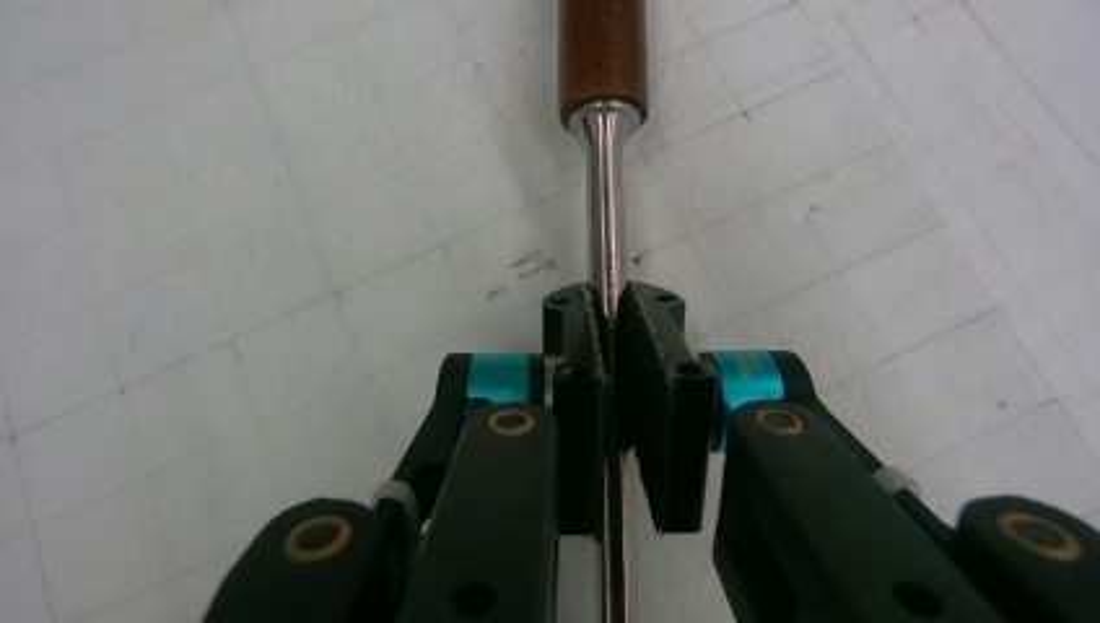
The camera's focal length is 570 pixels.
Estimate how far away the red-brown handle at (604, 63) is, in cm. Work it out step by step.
Physical size ≈ 1.4 cm
Opposite edges: (561, 63), (644, 63)
Size in pixels = 644 - 561 = 83 px
Distance from the camera = focal length · physical size / size in pixels = 570 · 1.4 / 83 = 9.6 cm
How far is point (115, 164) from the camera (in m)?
0.128
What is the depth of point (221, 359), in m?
0.117
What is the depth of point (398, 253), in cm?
12.0
